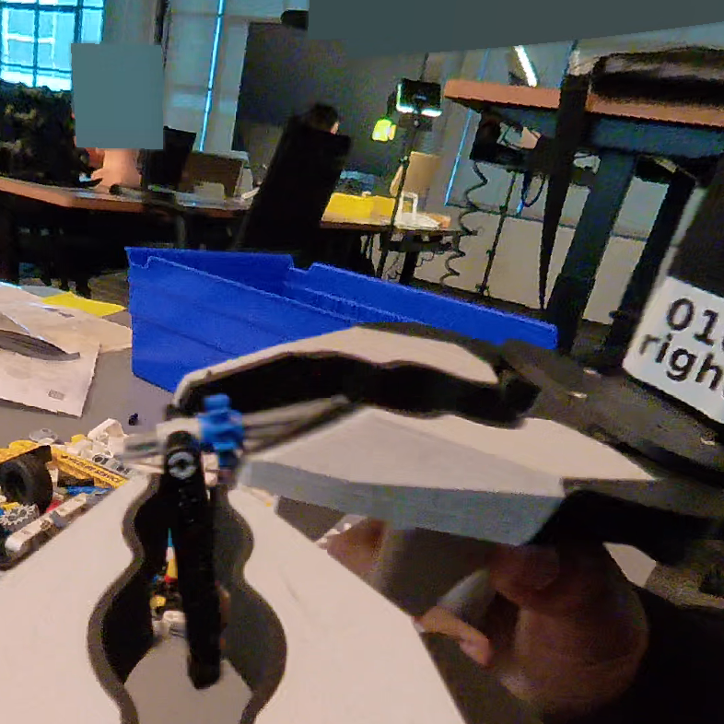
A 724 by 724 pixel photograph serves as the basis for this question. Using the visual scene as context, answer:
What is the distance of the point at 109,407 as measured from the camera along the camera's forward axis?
0.548 meters

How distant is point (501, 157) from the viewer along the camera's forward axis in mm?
2056

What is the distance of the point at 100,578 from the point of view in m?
0.094

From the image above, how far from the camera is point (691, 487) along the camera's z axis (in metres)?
0.191

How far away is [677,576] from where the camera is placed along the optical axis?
233.0 centimetres

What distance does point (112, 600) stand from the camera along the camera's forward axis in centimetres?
9.0

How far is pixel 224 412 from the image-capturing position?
0.134 m

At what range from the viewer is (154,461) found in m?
0.417

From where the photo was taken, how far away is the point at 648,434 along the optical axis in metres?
0.204
